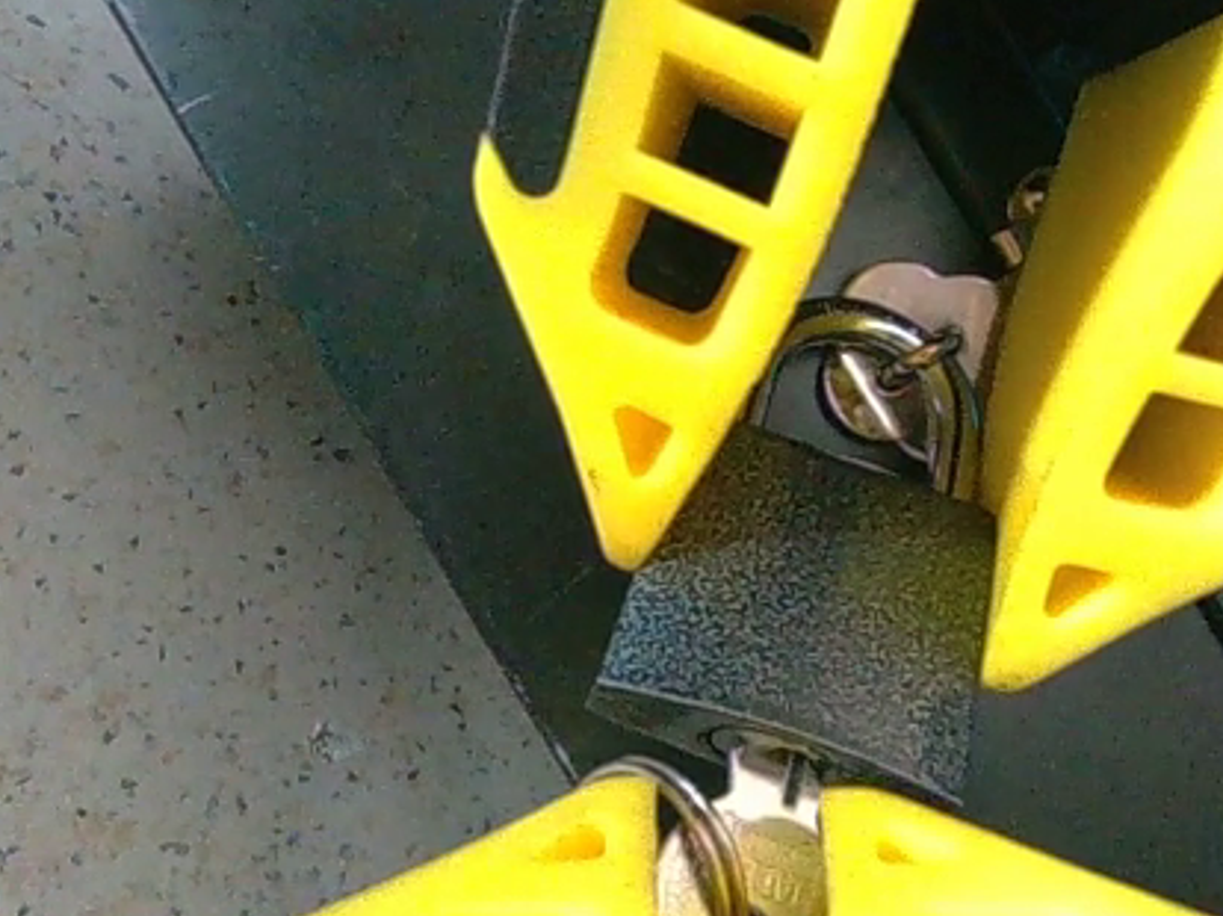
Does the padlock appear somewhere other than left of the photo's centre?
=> Yes.
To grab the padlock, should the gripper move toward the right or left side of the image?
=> Right.
